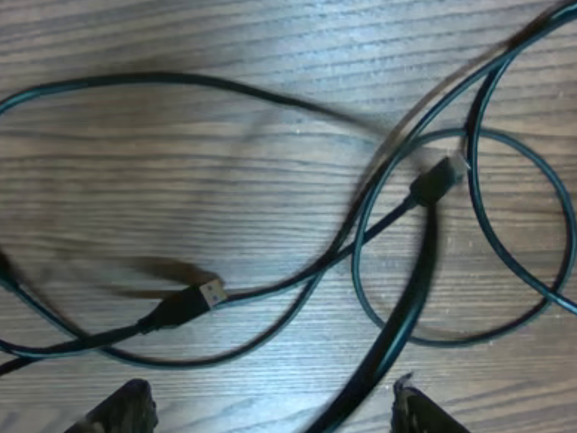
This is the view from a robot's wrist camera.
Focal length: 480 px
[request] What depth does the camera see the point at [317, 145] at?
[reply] approx. 246 mm
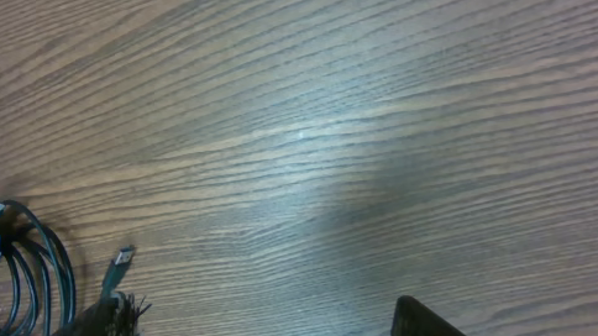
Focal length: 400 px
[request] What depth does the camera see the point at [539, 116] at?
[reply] approx. 285 mm
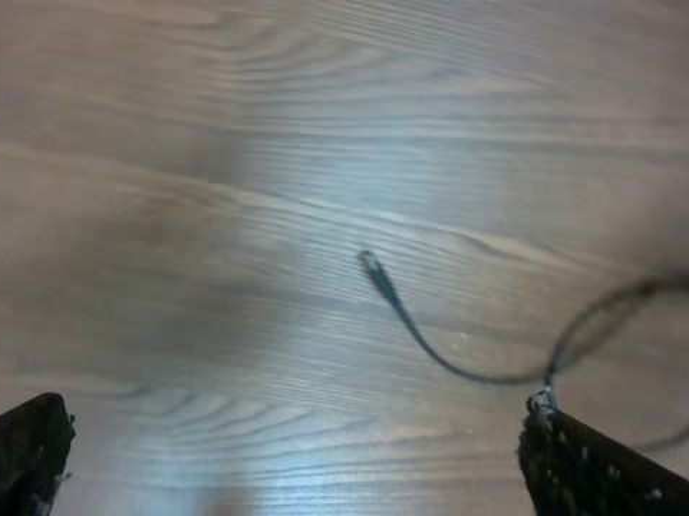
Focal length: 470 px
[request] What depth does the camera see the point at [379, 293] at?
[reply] approx. 370 mm
